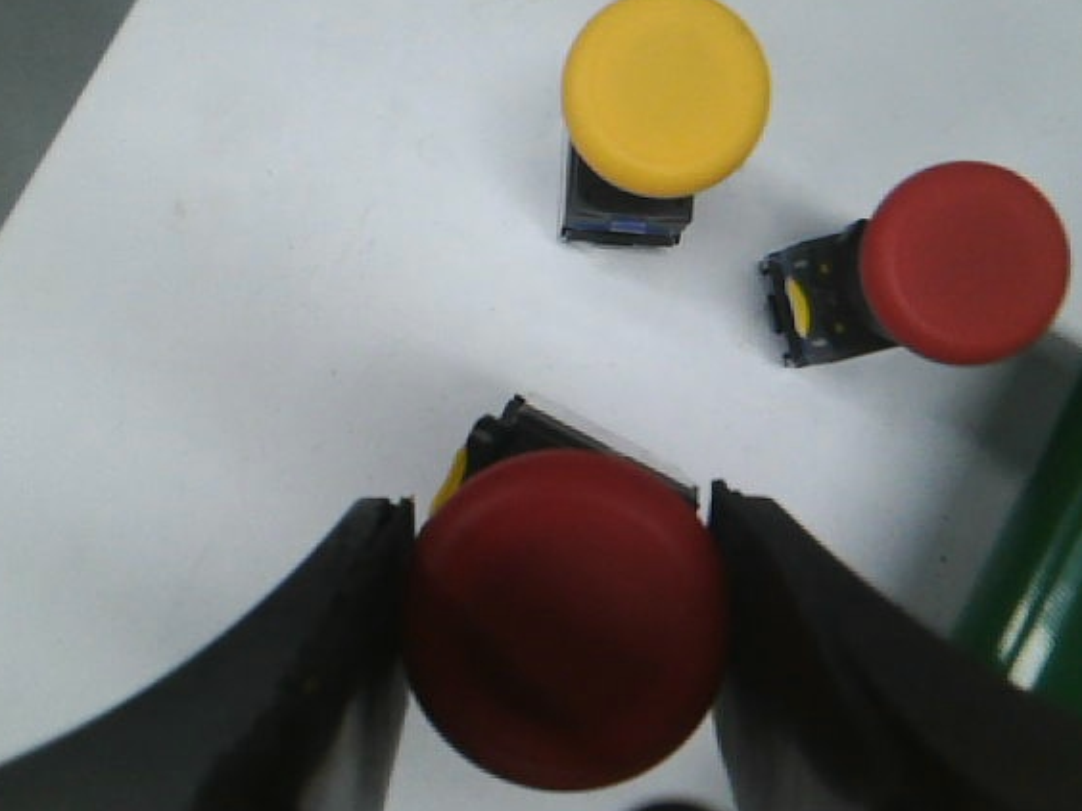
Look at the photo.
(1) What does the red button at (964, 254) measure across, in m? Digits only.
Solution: 0.037
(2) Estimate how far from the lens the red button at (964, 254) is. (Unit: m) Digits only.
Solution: 0.172
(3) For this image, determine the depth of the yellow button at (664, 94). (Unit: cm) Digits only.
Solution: 17.0
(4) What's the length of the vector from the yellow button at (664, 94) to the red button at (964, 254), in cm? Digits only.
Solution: 6.1
